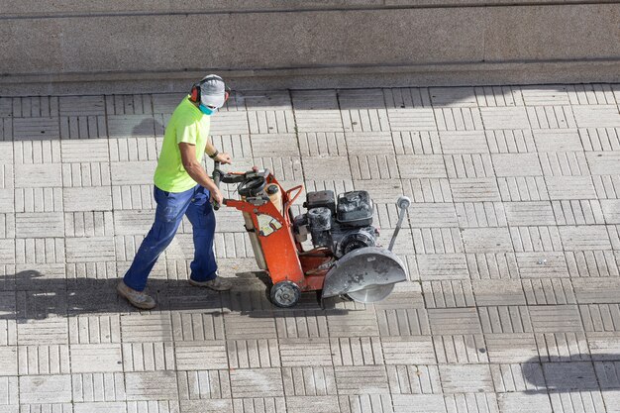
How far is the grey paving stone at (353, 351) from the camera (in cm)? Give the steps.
Endpoints: (331, 352), (382, 351)
Physical span ≈ 33.9 cm
Span in pixels = √((382 - 331)² + (352 - 351)²) = 51 px
Focal length ≈ 2170 px
Depth = focal length · physical span / span in pixels = 2170 · 33.9 / 51 = 1442.4 cm
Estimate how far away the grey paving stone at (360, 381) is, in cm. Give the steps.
Endpoints: (335, 380), (387, 379)
Physical span ≈ 33.5 cm
Span in pixels = √((387 - 335)² + (380 - 379)²) = 52 px
Depth = focal length · physical span / span in pixels = 2170 · 33.5 / 52 = 1398.0 cm
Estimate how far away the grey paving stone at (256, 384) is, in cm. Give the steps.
Endpoints: (230, 383), (282, 382)
Physical span ≈ 33.1 cm
Span in pixels = √((282 - 230)² + (383 - 382)²) = 52 px
Depth = focal length · physical span / span in pixels = 2170 · 33.1 / 52 = 1381.3 cm
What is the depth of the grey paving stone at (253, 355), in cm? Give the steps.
Endpoints: (227, 354), (279, 352)
Physical span ≈ 34.2 cm
Span in pixels = √((279 - 227)² + (354 - 352)²) = 52 px
Depth = focal length · physical span / span in pixels = 2170 · 34.2 / 52 = 1427.2 cm
